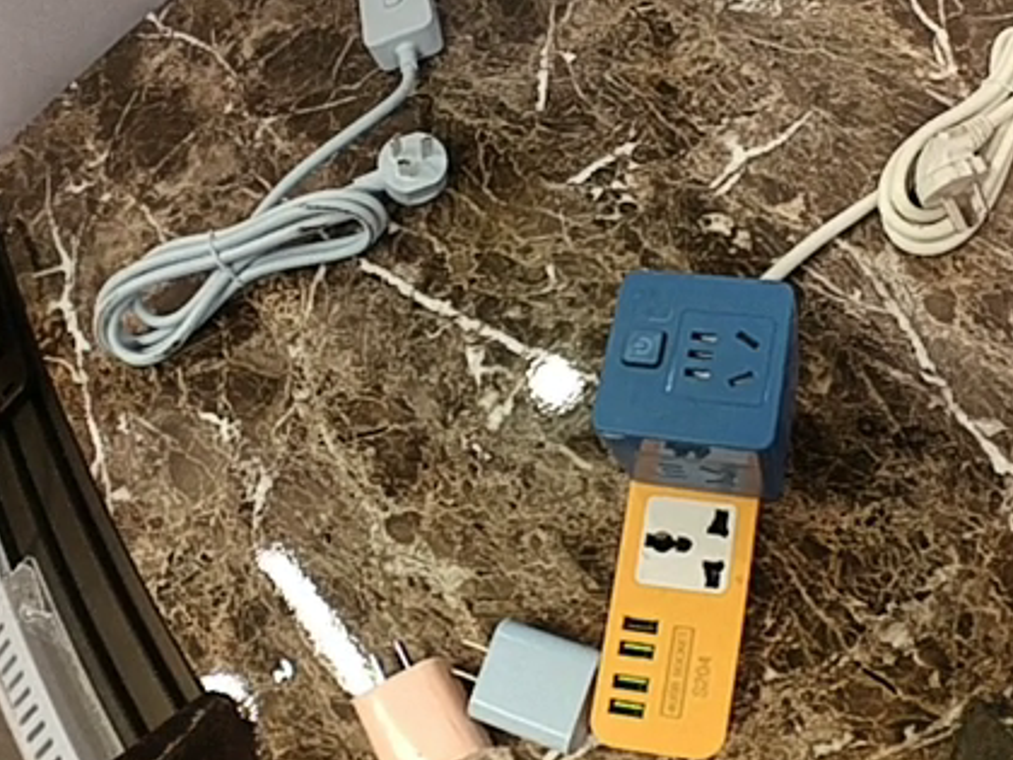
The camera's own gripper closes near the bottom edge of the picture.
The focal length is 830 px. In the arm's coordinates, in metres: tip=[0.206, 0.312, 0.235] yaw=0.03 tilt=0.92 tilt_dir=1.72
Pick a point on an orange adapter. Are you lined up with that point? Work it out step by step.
Orange adapter: pixel (674, 623)
Spot straight below the gripper: (696, 729)
Error right in the picture ≈ -0.007 m
Error up in the picture ≈ 0.039 m
Picture right, in the arm's axes = (cos(yaw), sin(yaw)) = (cos(0.03), sin(0.03)) = (1.000, 0.030)
Picture up, in the arm's axes = (-sin(yaw), cos(yaw)) = (-0.030, 1.000)
Move = error right × picture right + error up × picture up = -0.007 × (1.000, 0.030) + 0.039 × (-0.030, 1.000) = (-0.008, 0.039) m
Goal = tip + move = (0.206, 0.312) + (-0.008, 0.039) = (0.198, 0.351) m
Distance to move = √((-0.008)² + 0.039²) = 0.040 m
Lined up (within 0.02 m)? 0.040 ≥ 0.02, so no
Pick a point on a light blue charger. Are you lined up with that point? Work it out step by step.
Light blue charger: pixel (539, 688)
Spot straight below the gripper: (696, 729)
Error right in the picture ≈ -0.058 m
Error up in the picture ≈ 0.016 m
Picture right, in the arm's axes = (cos(yaw), sin(yaw)) = (cos(0.03), sin(0.03)) = (1.000, 0.030)
Picture up, in the arm's axes = (-sin(yaw), cos(yaw)) = (-0.030, 1.000)
Move = error right × picture right + error up × picture up = -0.058 × (1.000, 0.030) + 0.016 × (-0.030, 1.000) = (-0.058, 0.014) m
Goal = tip + move = (0.206, 0.312) + (-0.058, 0.014) = (0.148, 0.326) m
Distance to move = √((-0.058)² + 0.014²) = 0.060 m
Lined up (within 0.02 m)? 0.060 ≥ 0.02, so no
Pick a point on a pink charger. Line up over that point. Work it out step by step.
Pink charger: pixel (413, 729)
Spot straight below the gripper: (696, 729)
Error right in the picture ≈ -0.107 m
Error up in the picture ≈ -0.002 m
Picture right, in the arm's axes = (cos(yaw), sin(yaw)) = (cos(0.03), sin(0.03)) = (1.000, 0.030)
Picture up, in the arm's axes = (-sin(yaw), cos(yaw)) = (-0.030, 1.000)
Move = error right × picture right + error up × picture up = -0.107 × (1.000, 0.030) + (-0.002) × (-0.030, 1.000) = (-0.107, -0.005) m
Goal = tip + move = (0.206, 0.312) + (-0.107, -0.005) = (0.099, 0.307) m
Distance to move = √((-0.107)² + (-0.005)²) = 0.107 m
Lined up before moving (within 0.02 m)? 0.107 ≥ 0.02, so no
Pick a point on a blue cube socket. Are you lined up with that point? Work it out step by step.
Blue cube socket: pixel (698, 370)
Spot straight below the gripper: (696, 729)
Error right in the picture ≈ 0.008 m
Error up in the picture ≈ 0.111 m
Picture right, in the arm's axes = (cos(yaw), sin(yaw)) = (cos(0.03), sin(0.03)) = (1.000, 0.030)
Picture up, in the arm's axes = (-sin(yaw), cos(yaw)) = (-0.030, 1.000)
Move = error right × picture right + error up × picture up = 0.008 × (1.000, 0.030) + 0.111 × (-0.030, 1.000) = (0.005, 0.111) m
Goal = tip + move = (0.206, 0.312) + (0.005, 0.111) = (0.211, 0.423) m
Distance to move = √(0.005² + 0.111²) = 0.111 m
Lined up (within 0.02 m)? 0.111 ≥ 0.02, so no
